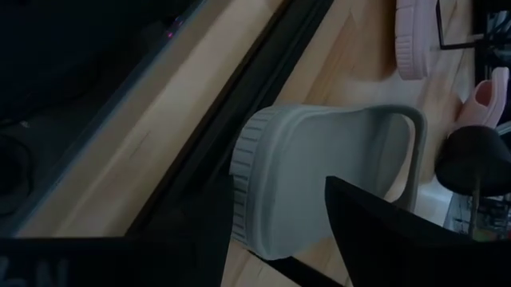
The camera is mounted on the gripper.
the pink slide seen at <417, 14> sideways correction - Right by 136 mm
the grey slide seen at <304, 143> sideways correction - Right by 13 mm
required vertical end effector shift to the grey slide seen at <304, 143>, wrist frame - Up by 12 mm
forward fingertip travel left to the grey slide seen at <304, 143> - 25 mm
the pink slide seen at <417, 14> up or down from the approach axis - Up
